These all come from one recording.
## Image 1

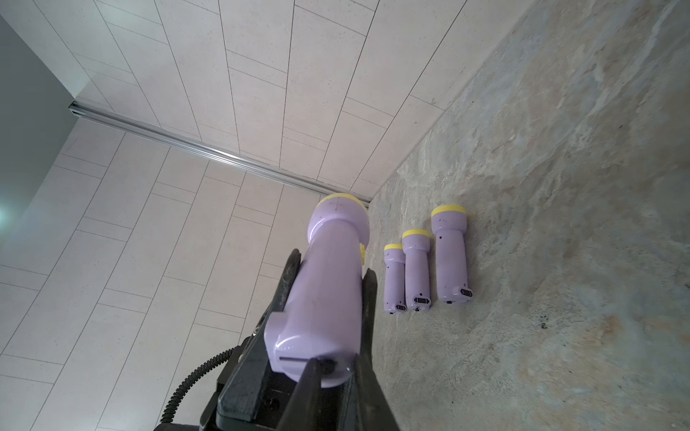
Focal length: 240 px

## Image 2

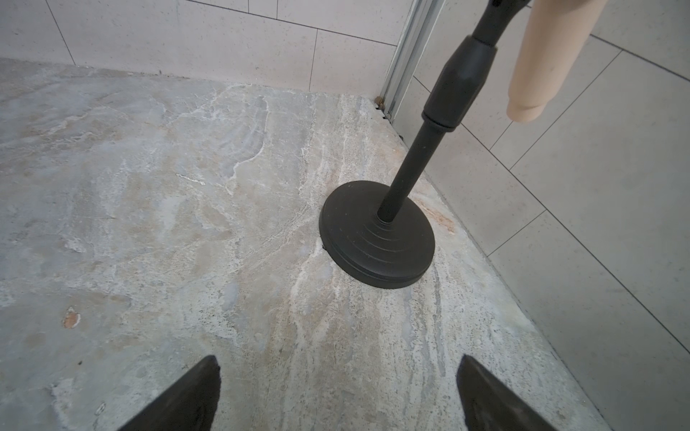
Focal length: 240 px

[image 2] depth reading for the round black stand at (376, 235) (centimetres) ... 22.8
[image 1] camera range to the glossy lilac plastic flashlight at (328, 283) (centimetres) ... 11.5
